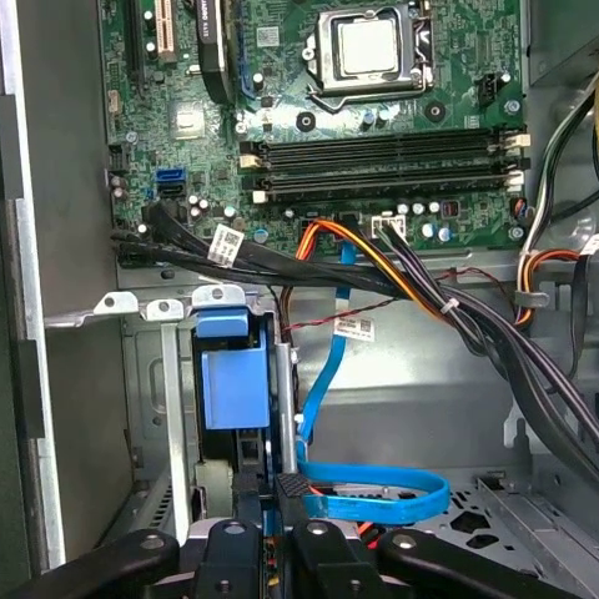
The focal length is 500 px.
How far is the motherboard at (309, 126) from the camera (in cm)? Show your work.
Real size ≈ 24.3 cm
Opposite edges: (107, 126), (524, 126)
Size in the image = 524 - 107 = 417 px
Distance from the camera = focal length × real size / size in the image = 500 × 24.3 / 417 = 29.1 cm
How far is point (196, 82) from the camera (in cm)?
29.7
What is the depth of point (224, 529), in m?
0.110
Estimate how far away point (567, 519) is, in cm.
26.7
